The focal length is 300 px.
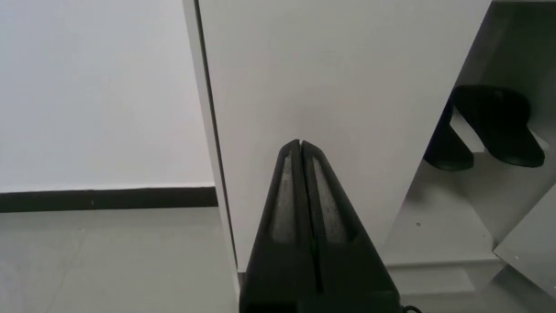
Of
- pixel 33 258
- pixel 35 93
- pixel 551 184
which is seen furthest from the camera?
pixel 33 258

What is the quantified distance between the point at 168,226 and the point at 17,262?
36.3cm

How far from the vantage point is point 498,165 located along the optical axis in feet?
1.969

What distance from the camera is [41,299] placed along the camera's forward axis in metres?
0.656

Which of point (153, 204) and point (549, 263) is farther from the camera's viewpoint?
point (153, 204)

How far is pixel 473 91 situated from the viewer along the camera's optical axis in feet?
1.888

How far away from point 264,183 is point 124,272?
1.752 feet

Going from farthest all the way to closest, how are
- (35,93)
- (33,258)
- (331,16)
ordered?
(33,258) → (35,93) → (331,16)

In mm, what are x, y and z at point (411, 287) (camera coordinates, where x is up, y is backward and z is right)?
(-305, -683, 309)

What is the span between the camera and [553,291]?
515 millimetres

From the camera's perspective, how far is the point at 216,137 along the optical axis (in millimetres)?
336

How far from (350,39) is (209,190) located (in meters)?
0.620

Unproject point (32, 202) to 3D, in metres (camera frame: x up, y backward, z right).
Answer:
(-0.127, -0.806, -0.679)

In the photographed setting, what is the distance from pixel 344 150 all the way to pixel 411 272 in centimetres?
48.0

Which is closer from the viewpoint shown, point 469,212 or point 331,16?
point 331,16

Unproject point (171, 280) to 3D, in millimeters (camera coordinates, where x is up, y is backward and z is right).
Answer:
(-294, -695, -254)

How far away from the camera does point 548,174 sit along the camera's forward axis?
1.609 ft

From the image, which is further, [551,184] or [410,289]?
[410,289]

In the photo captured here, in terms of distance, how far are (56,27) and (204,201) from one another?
508mm

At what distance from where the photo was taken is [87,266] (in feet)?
2.346

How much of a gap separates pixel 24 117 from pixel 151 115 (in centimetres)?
28.0

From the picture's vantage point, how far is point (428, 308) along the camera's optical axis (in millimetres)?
660

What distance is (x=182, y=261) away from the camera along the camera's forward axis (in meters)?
0.731
